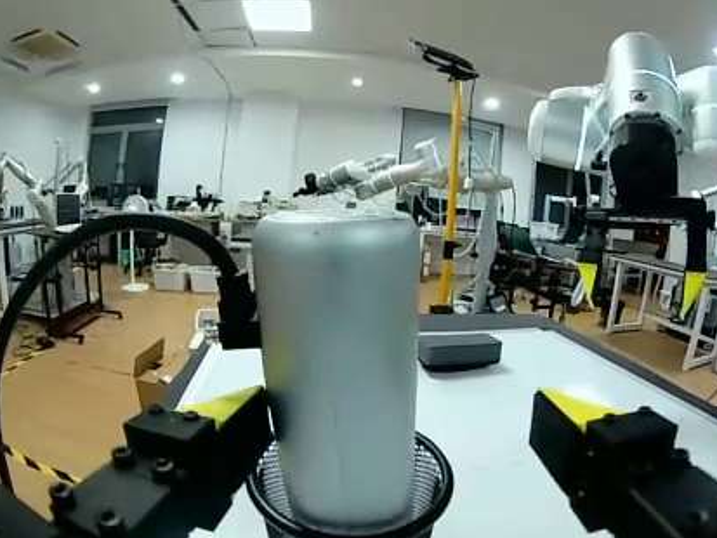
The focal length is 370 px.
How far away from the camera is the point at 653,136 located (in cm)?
22.5

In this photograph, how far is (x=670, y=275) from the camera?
213.2cm

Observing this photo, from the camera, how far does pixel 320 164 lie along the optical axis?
5.077 m

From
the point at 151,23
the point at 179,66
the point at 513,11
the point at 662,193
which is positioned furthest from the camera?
the point at 179,66

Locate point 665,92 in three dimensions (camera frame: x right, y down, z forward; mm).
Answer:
(331, -198, 262)

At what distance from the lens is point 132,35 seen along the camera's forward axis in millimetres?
2631

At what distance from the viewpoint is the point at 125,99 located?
4.525m

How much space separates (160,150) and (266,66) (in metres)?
2.278

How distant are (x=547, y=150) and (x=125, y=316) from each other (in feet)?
10.211

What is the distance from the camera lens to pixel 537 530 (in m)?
0.180

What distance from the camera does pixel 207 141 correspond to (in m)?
4.869

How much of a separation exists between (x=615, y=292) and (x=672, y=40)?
7.964 feet

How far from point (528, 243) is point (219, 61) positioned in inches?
147.11

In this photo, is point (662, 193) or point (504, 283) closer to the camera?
point (662, 193)

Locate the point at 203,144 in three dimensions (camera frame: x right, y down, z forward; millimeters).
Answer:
(-2321, -1797, 4869)

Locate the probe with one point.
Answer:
(346, 365)

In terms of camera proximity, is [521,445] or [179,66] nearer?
[521,445]

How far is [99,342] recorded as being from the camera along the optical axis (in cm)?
202.3
